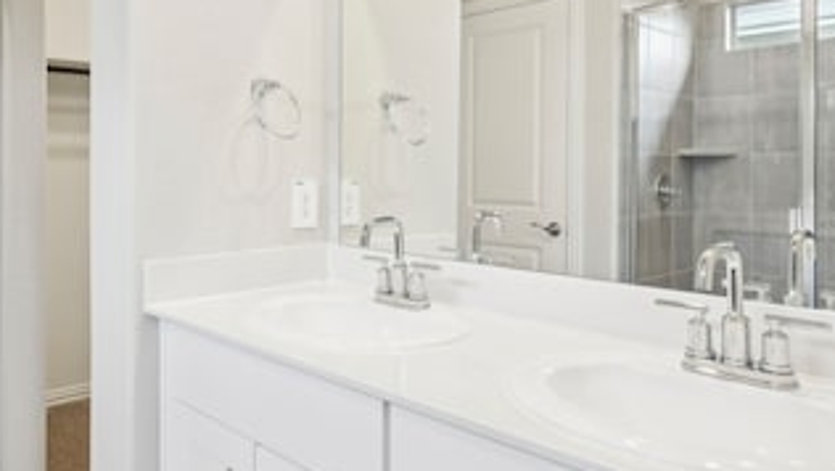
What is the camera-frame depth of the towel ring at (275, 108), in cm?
183.8
